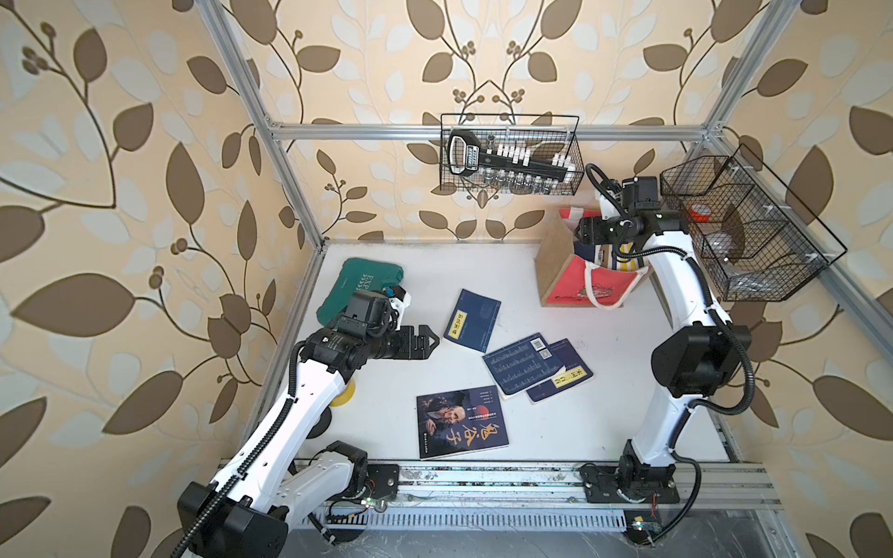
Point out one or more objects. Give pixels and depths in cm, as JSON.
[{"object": "dark book large white characters", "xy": [449, 423], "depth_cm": 82.2}, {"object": "socket wrench set in basket", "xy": [469, 153], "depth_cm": 86.2}, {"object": "red tape roll in basket", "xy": [700, 212], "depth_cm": 81.6}]
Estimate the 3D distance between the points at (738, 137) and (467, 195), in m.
0.72
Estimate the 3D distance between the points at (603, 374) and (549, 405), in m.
0.17
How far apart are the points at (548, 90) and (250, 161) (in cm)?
78.4
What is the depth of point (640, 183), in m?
0.65
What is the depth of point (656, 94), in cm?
86.4
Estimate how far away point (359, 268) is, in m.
1.08
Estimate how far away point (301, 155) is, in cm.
100.9
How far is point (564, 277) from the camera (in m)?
0.93
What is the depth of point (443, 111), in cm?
88.2
